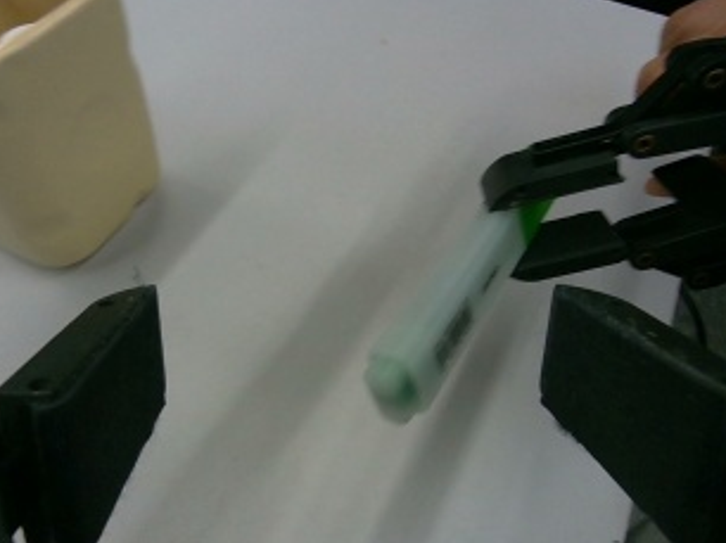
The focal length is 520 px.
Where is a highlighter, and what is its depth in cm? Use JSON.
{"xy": [447, 323], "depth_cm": 14.8}
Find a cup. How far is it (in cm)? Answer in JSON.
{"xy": [5, 124], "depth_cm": 16.9}
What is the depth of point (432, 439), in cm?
21.5
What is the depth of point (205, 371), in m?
0.225
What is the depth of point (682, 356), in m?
0.071
